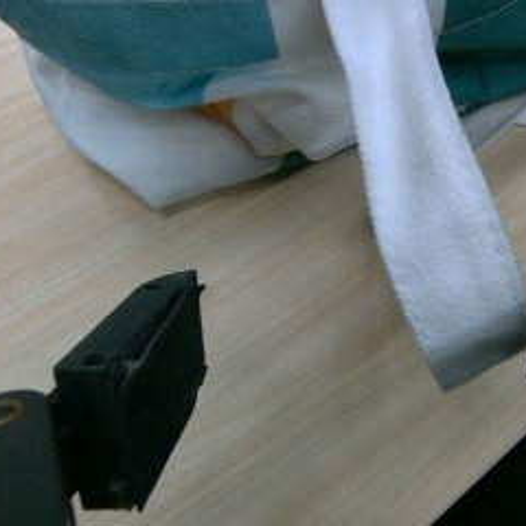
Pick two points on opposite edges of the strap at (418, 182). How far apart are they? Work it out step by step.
Real size ≈ 2.4 cm
Endpoints: (370, 200), (477, 162)
Size in the image = √((477 - 370)² + (200 - 162)²) = 114 px
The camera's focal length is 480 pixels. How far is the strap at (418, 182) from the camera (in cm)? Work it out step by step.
Distance = focal length · real size / size in the image = 480 · 2.4 / 114 = 10.1 cm
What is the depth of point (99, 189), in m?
0.186
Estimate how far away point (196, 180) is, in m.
0.177
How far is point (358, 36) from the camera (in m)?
0.111
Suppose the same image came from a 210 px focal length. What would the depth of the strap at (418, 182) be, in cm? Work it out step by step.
Distance = focal length · real size / size in the image = 210 · 2.4 / 114 = 4.4 cm
